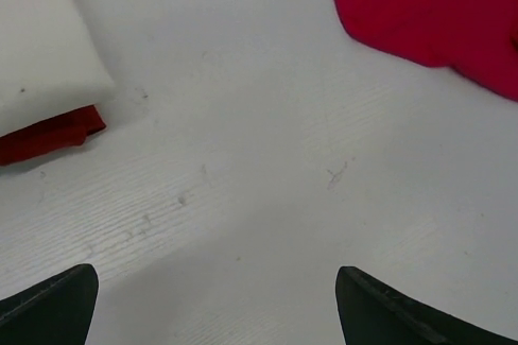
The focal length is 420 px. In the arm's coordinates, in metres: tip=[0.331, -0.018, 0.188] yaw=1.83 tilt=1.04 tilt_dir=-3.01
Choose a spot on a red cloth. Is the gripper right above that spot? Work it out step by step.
Red cloth: pixel (496, 23)
Going straight down, the gripper lands at: (176, 280)
Offset right in the image ≈ 0.286 m
Offset up in the image ≈ 0.238 m
Image right, in the arm's axes = (cos(yaw), sin(yaw)) = (cos(1.83), sin(1.83)) = (-0.256, 0.967)
Image up, in the arm's axes = (-sin(yaw), cos(yaw)) = (-0.967, -0.256)
Move = offset right · image right + offset up · image up = 0.286 · (-0.256, 0.967) + 0.238 · (-0.967, -0.256) = (-0.303, 0.216) m
Goal = tip + move = (0.331, -0.018) + (-0.303, 0.216) = (0.028, 0.198) m
Length of the move = √((-0.303)² + 0.216²) = 0.372 m
Lined up (within 0.02 m)? 0.372 ≥ 0.02, so no
